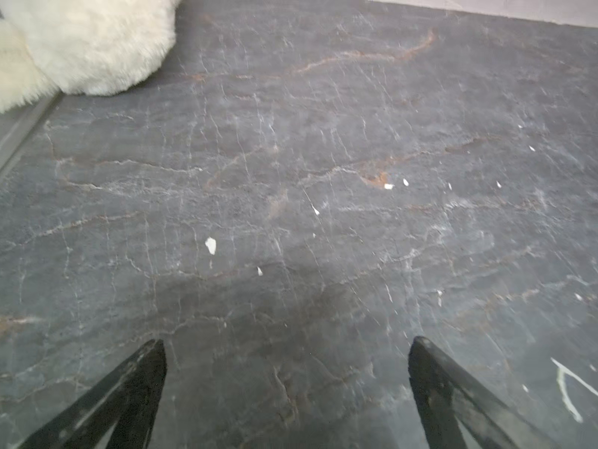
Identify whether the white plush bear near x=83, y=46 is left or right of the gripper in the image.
Left, I think.

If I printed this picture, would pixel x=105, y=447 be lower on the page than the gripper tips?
Yes.

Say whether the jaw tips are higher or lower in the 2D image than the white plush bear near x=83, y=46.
In the 2D image, the jaw tips appear lower than the white plush bear near x=83, y=46.

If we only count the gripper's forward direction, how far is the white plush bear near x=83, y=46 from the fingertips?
Around 130 millimetres to go.

